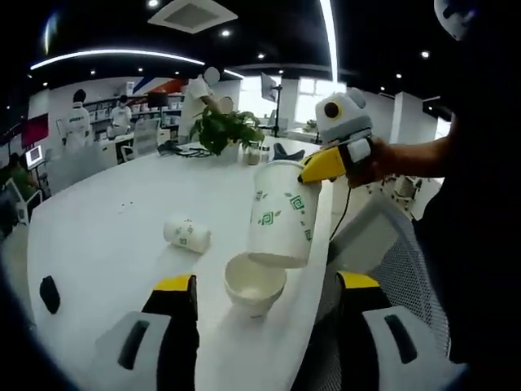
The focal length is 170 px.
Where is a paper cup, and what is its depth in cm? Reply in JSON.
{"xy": [285, 203], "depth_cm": 13.7}
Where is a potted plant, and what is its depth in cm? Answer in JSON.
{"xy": [220, 130], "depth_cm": 75.1}
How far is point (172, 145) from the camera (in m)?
1.013
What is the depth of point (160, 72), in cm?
373.6
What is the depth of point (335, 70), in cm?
328.9
